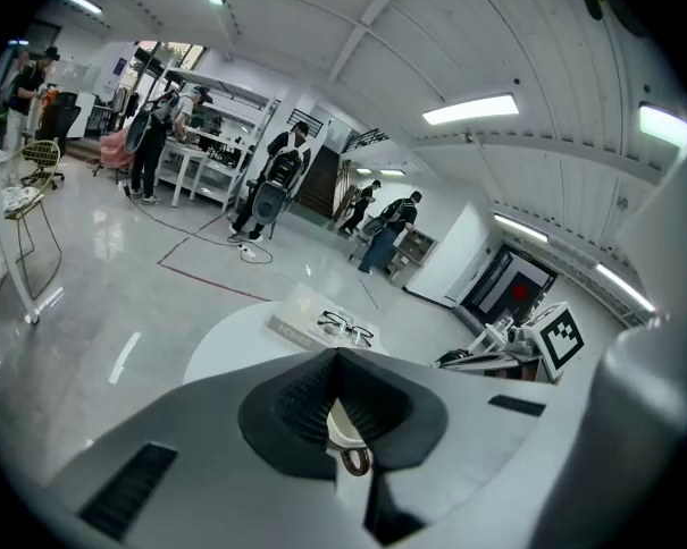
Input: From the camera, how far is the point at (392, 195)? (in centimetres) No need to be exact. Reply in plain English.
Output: Seen from the camera, the point at (392, 195) lies at a depth of 465 cm.
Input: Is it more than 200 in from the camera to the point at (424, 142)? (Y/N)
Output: N.
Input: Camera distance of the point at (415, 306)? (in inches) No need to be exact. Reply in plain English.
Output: The camera sees the point at (415, 306) at a depth of 128 in.
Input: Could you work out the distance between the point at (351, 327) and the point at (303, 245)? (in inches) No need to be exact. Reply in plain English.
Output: The segment joining the point at (351, 327) and the point at (303, 245) has a length of 101 in.
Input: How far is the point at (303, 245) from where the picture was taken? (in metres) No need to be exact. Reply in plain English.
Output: The range from the camera to the point at (303, 245) is 2.83 m.
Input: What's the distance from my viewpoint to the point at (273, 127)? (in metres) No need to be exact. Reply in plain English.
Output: Looking through the camera, the point at (273, 127) is about 2.11 m away.
